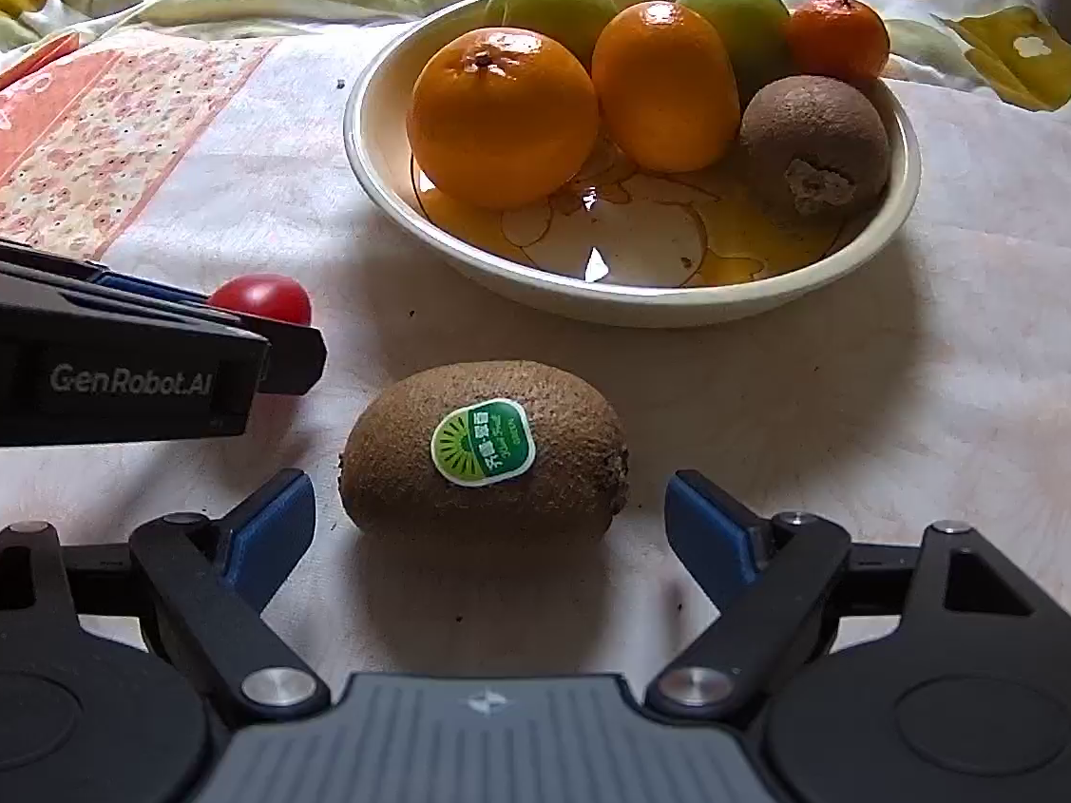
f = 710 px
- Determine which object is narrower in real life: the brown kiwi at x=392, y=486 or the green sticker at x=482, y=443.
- The green sticker
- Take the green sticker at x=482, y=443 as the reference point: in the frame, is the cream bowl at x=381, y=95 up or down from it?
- Up
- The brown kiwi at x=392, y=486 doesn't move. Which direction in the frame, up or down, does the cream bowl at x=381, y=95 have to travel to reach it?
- Down
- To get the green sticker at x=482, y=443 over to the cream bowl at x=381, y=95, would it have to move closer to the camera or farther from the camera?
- Farther
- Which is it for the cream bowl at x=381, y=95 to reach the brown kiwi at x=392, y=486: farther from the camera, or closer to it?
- Closer
